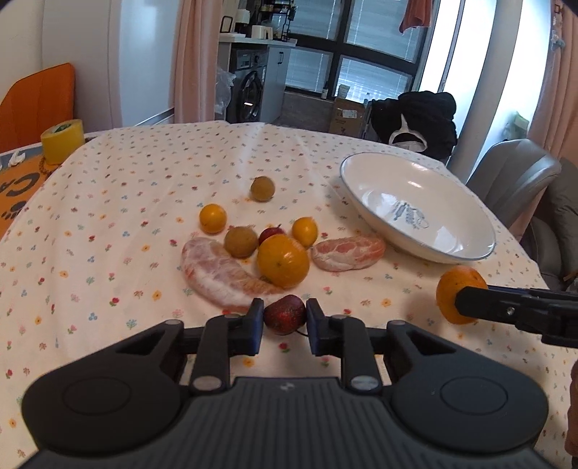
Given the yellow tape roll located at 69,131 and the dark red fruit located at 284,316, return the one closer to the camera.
dark red fruit
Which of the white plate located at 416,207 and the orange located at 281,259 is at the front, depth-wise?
orange
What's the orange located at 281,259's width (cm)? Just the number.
3.9
